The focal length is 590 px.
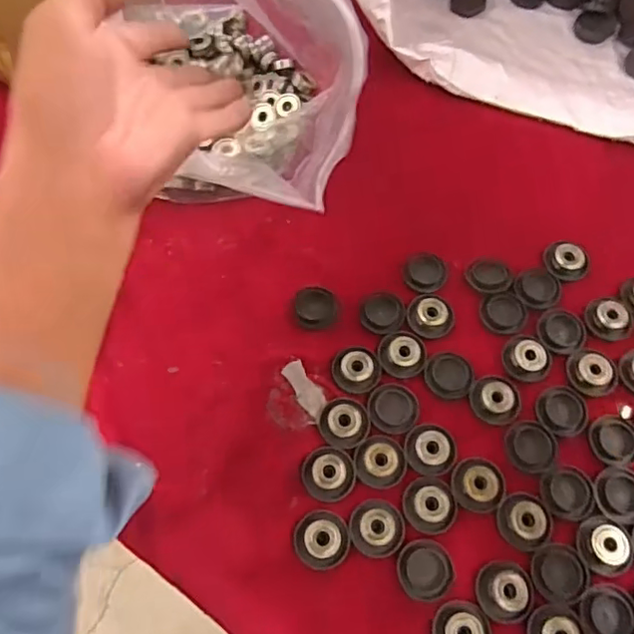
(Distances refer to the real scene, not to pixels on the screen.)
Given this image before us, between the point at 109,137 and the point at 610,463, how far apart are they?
35.2cm

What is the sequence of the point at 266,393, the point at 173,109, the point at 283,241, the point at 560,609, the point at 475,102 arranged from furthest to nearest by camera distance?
1. the point at 475,102
2. the point at 283,241
3. the point at 266,393
4. the point at 560,609
5. the point at 173,109

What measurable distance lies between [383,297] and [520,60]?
0.887 ft

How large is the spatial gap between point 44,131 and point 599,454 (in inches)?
14.48

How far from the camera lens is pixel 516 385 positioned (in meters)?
0.401

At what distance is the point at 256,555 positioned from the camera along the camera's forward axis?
0.363 metres

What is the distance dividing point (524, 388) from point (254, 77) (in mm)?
332

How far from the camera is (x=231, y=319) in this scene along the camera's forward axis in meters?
0.428

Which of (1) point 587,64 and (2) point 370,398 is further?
(1) point 587,64

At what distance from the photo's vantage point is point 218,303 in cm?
43.4

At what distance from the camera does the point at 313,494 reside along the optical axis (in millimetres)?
375

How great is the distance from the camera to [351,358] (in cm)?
39.9

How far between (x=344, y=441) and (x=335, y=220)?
0.170 meters

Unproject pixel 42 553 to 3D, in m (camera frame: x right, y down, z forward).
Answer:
(-0.122, 0.105, 0.263)

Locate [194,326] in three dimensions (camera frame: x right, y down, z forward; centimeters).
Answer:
(-8.8, 0.7, 42.4)

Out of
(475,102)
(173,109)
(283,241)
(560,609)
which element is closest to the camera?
(173,109)

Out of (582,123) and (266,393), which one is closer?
(266,393)

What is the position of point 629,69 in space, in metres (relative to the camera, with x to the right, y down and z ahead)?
(0.277, -0.219, 0.518)

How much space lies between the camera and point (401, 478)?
0.377 meters

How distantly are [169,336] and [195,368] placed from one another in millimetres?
30

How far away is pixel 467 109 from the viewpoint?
50.2cm

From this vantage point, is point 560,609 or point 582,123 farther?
point 582,123

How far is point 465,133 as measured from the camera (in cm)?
50.0
